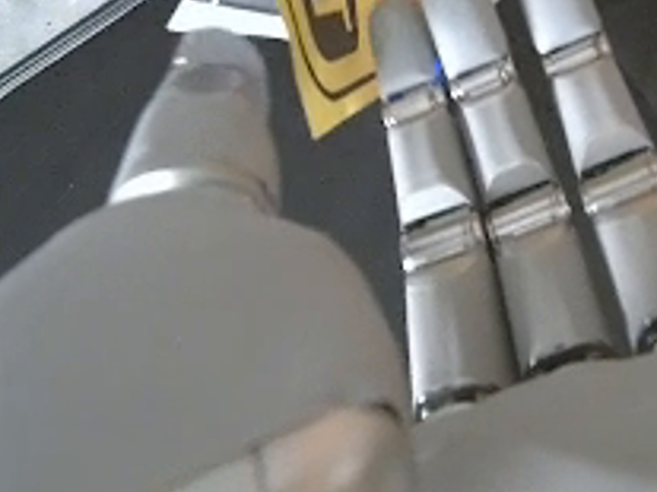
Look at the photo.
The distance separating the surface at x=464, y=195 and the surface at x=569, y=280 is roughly 2.5 cm.
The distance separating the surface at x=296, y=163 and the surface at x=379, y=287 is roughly 16.4 cm.
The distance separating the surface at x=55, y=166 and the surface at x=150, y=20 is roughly 19.5 cm.
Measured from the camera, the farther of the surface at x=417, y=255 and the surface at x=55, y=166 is the surface at x=55, y=166.
